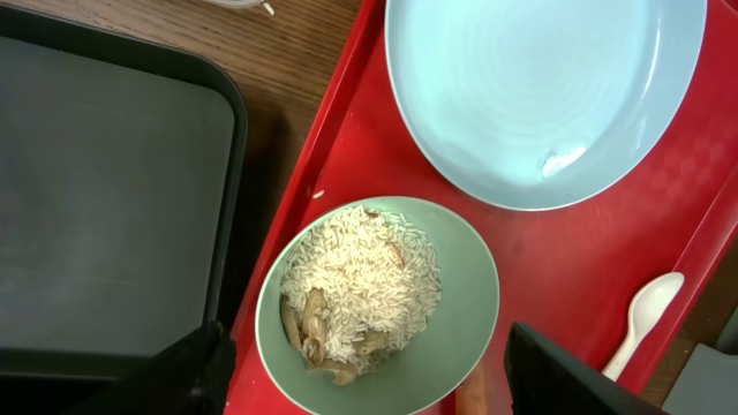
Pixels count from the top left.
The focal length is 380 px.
In this camera frame, the fingers aim at the bowl at pixel x=542, y=82 once they move up.
To center on the bowl at pixel x=542, y=82, the arm must translate right.
For the fingertips to be even with the pale utensil at pixel x=652, y=300, the arm must advance 14.1 centimetres.
For the fingers to line up with the pale utensil at pixel x=652, y=300, the hand should shift 20.5 centimetres right.
To be level with the bowl at pixel x=542, y=82, the gripper must still advance 15.4 centimetres.
